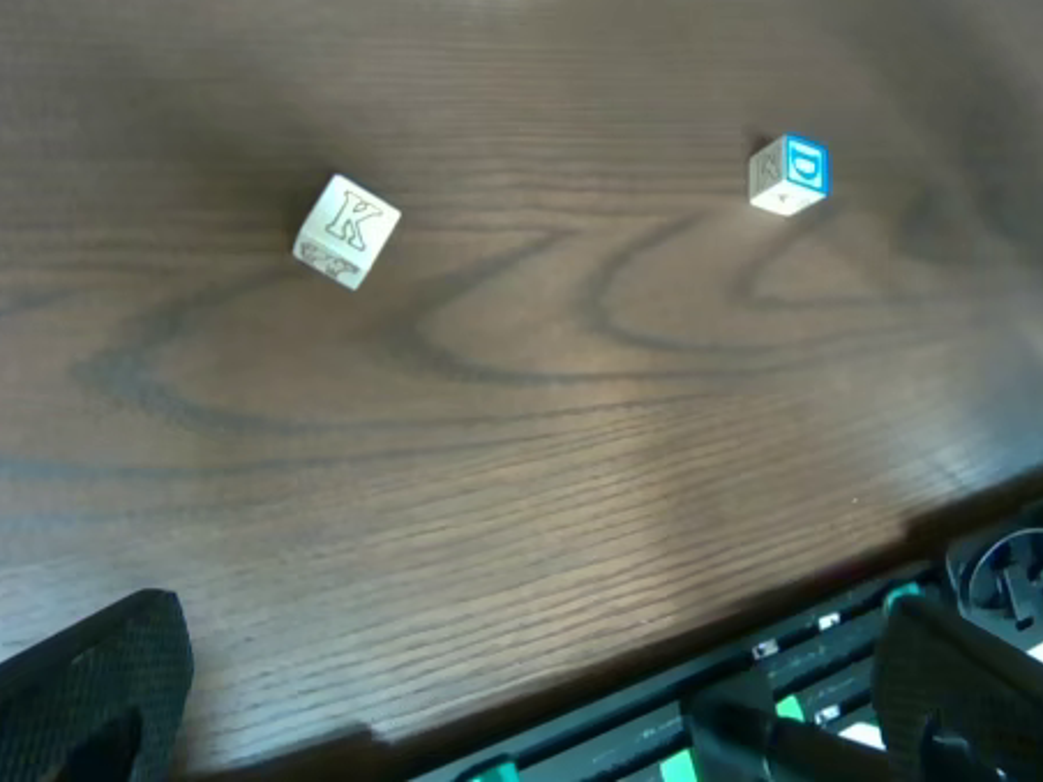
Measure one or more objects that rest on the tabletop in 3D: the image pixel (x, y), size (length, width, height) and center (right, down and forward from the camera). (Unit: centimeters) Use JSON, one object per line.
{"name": "white object", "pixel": [342, 236], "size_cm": [3.2, 3.0, 3.1], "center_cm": [-7.3, -6.3, 30.8]}
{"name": "white object", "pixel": [792, 174], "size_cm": [3.2, 3.0, 3.0], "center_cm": [14.6, -11.8, 40.9]}

